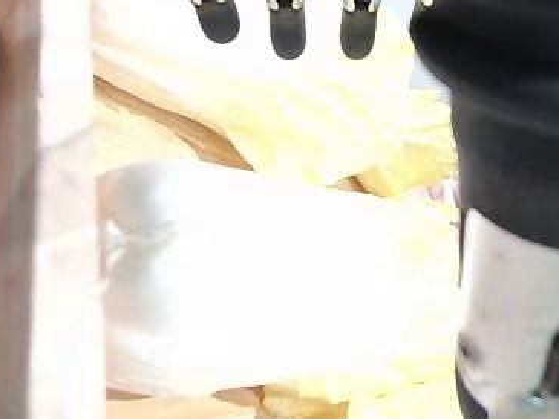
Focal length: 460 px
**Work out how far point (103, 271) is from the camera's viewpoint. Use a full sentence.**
In camera coordinates, point (103, 271) has a depth of 10.8 centimetres.

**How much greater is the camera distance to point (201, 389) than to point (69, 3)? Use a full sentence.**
With point (69, 3) set to zero depth, point (201, 389) sits at 6.4 centimetres.

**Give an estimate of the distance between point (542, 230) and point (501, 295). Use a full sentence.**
Point (542, 230) and point (501, 295) are 1.4 centimetres apart.

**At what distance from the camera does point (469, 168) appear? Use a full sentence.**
Point (469, 168) lies at roughly 6.9 centimetres from the camera.

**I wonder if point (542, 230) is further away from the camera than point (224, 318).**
no

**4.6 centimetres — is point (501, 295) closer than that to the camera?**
no

